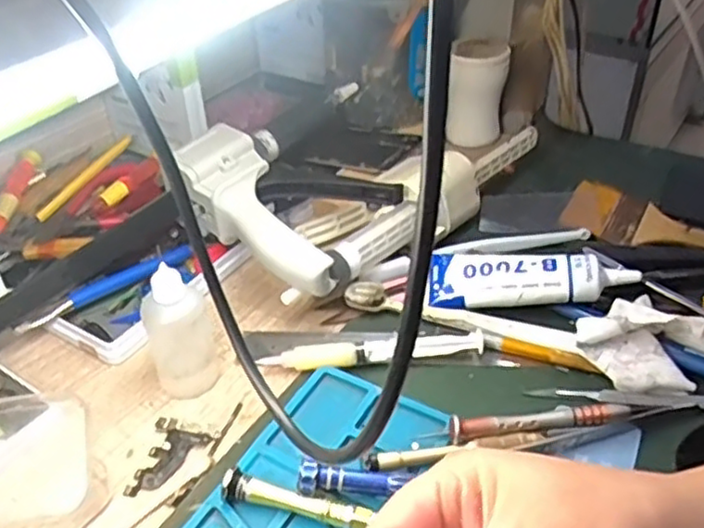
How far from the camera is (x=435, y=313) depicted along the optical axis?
43.5 centimetres

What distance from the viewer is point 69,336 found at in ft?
1.419

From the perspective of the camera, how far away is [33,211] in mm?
510

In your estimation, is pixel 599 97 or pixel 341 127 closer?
pixel 341 127

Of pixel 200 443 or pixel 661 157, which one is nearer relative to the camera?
pixel 200 443

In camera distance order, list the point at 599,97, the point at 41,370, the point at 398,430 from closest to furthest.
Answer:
1. the point at 398,430
2. the point at 41,370
3. the point at 599,97

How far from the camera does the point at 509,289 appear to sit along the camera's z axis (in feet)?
1.419

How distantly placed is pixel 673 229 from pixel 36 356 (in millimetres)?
439

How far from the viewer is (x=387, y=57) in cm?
58.0

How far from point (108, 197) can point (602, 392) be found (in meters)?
0.372

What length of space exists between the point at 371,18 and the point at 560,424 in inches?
14.11

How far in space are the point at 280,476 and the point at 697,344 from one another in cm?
24.6

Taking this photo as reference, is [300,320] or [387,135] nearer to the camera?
[300,320]

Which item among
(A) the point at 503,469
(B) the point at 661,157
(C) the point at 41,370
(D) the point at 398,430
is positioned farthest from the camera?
(B) the point at 661,157

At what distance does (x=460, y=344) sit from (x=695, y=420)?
0.426 ft

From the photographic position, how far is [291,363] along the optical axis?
0.409 m

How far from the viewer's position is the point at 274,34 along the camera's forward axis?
2.300 ft

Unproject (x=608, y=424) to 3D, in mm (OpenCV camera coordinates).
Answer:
(132, 83, 359)

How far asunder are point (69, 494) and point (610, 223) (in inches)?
15.38

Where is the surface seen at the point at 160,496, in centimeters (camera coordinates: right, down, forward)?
(-9.6, 11.6, 34.9)

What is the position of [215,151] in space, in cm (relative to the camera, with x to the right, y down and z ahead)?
(-9.3, -7.7, 47.5)

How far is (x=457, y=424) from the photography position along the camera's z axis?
35.1 centimetres

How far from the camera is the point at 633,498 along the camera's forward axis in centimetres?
23.2
